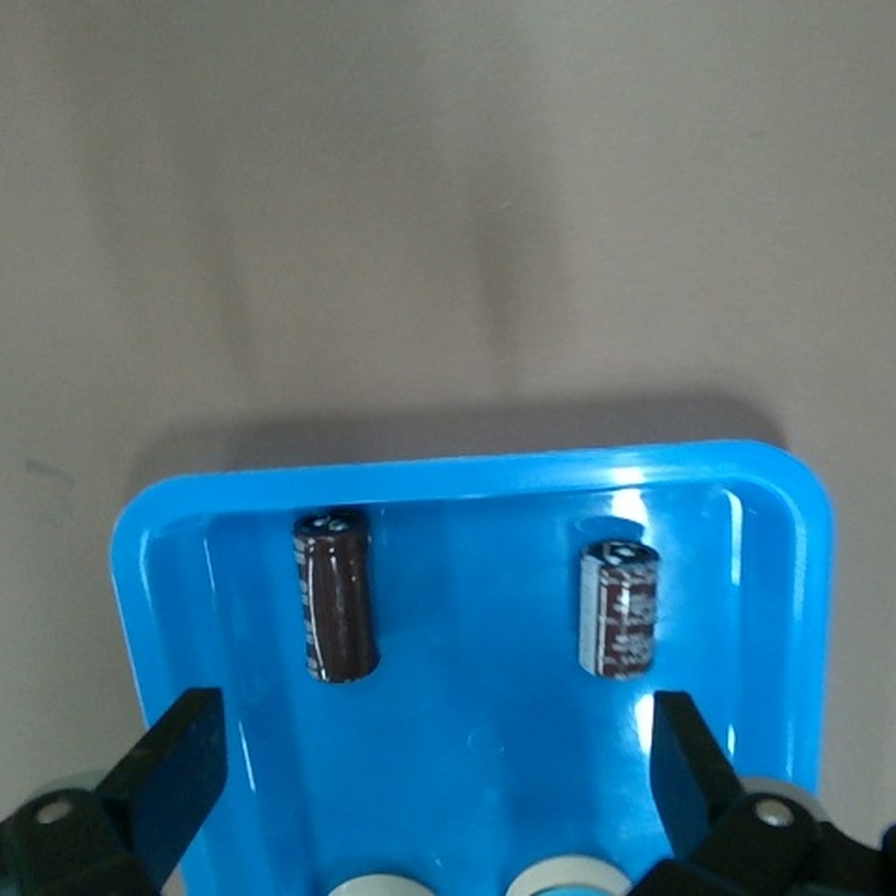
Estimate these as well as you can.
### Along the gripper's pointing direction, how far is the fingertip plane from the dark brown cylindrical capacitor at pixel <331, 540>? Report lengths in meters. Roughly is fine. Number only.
0.10

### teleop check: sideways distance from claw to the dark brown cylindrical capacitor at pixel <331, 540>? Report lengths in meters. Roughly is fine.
0.04 to the left

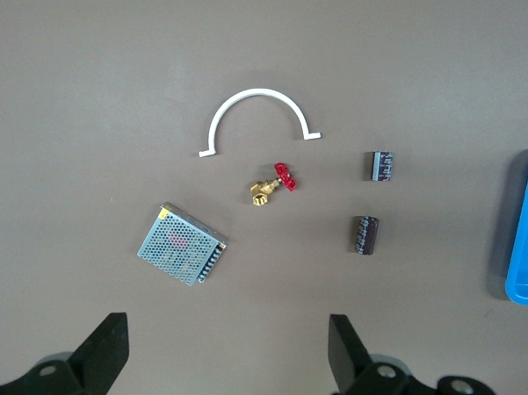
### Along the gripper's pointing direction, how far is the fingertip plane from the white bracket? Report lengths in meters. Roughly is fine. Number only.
0.39

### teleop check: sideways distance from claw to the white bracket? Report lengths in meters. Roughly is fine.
0.02 to the right

